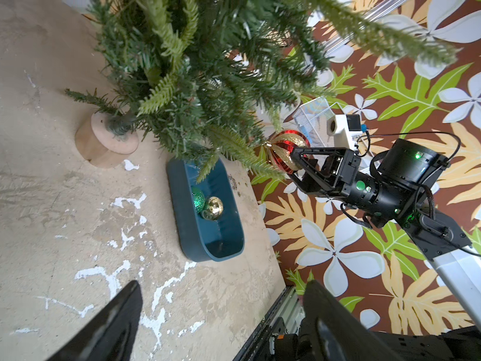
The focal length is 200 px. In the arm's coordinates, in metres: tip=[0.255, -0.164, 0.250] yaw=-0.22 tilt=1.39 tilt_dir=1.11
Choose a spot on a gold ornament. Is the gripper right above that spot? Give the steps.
Gold ornament: pixel (212, 211)
Where the gripper would land: (30, 347)
Offset right in the picture ≈ 0.196 m
Offset up in the picture ≈ 0.247 m
Picture right, in the arm's axes = (cos(yaw), sin(yaw)) = (cos(-0.22), sin(-0.22)) = (0.976, -0.218)
Picture up, in the arm's axes = (-sin(yaw), cos(yaw)) = (0.218, 0.976)
Move = offset right × picture right + offset up × picture up = 0.196 × (0.976, -0.218) + 0.247 × (0.218, 0.976) = (0.245, 0.198) m
New position = tip + move = (0.255, -0.164) + (0.245, 0.198) = (0.500, 0.034) m
Distance to move = √(0.245² + 0.198²) = 0.315 m
Lined up (within 0.02 m)? 0.315 ≥ 0.02, so no
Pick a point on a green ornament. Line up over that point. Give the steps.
Green ornament: pixel (198, 194)
Where the gripper would land: (30, 347)
Offset right in the picture ≈ 0.134 m
Offset up in the picture ≈ 0.242 m
Picture right, in the arm's axes = (cos(yaw), sin(yaw)) = (cos(-0.22), sin(-0.22)) = (0.976, -0.218)
Picture up, in the arm's axes = (-sin(yaw), cos(yaw)) = (0.218, 0.976)
Move = offset right × picture right + offset up × picture up = 0.134 × (0.976, -0.218) + 0.242 × (0.218, 0.976) = (0.184, 0.207) m
New position = tip + move = (0.255, -0.164) + (0.184, 0.207) = (0.439, 0.043) m
Distance to move = √(0.184² + 0.207²) = 0.277 m
Already lined up (within 0.02 m)? 0.277 ≥ 0.02, so no
